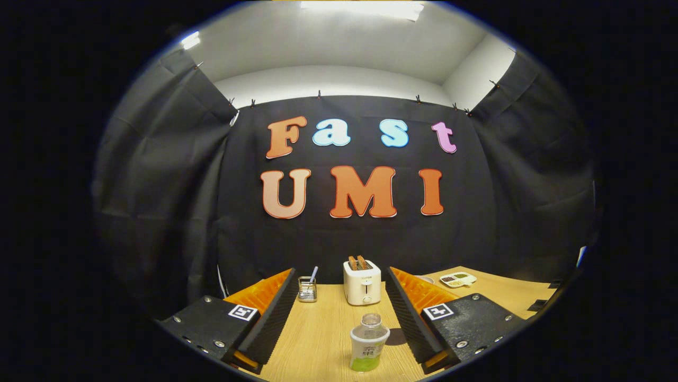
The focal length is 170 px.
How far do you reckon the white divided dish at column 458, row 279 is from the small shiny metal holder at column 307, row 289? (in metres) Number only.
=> 0.625
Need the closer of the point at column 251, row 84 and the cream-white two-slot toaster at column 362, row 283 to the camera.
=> cream-white two-slot toaster at column 362, row 283
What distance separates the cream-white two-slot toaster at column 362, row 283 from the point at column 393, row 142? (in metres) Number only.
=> 0.848
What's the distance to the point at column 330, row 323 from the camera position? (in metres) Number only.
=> 0.367
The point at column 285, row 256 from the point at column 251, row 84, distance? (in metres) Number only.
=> 2.790
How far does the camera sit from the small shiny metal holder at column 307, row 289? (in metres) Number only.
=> 0.509
